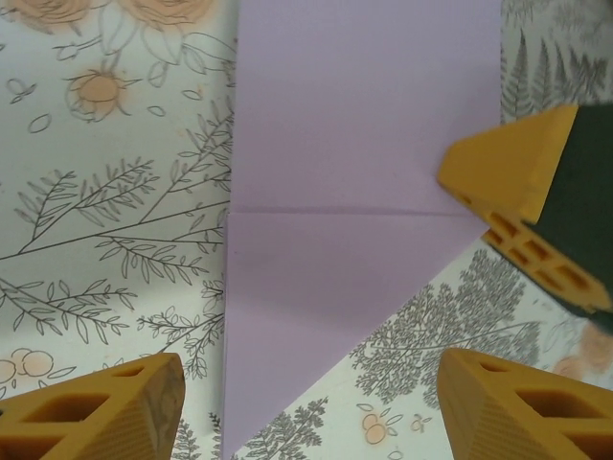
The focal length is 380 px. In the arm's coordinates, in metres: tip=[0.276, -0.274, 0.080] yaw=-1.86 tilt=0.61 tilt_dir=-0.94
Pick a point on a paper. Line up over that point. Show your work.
Paper: at (320, 270)
Where the gripper would land: (258, 330)
Offset right in the picture ≈ 0.022 m
Offset up in the picture ≈ 0.021 m
Picture right, in the arm's axes = (cos(yaw), sin(yaw)) = (cos(-1.86), sin(-1.86)) = (-0.285, -0.958)
Picture up, in the arm's axes = (-sin(yaw), cos(yaw)) = (0.958, -0.285)
Move = offset right * picture right + offset up * picture up = 0.022 * (-0.285, -0.958) + 0.021 * (0.958, -0.285) = (0.014, -0.027) m
New position = tip + move = (0.276, -0.274) + (0.014, -0.027) = (0.290, -0.301) m
Distance to move = sqrt(0.014^2 + (-0.027)^2) = 0.030 m
Lined up already (within 0.02 m)? 0.030 >= 0.02, so no
